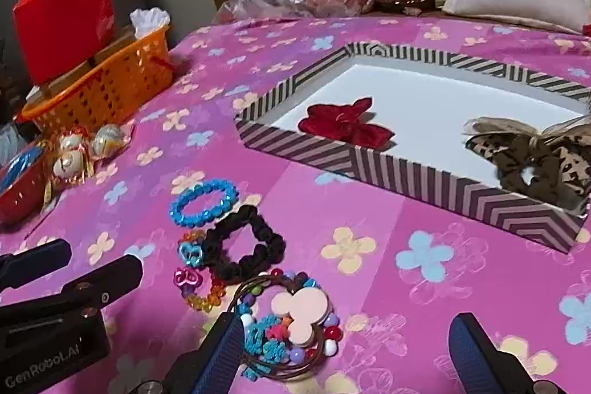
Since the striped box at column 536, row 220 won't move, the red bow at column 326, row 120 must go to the right in the image to meet it.
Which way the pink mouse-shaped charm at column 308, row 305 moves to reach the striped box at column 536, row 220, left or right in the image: right.
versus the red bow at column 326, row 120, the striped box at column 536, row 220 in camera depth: closer
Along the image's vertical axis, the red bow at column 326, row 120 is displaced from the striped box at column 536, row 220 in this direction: up.
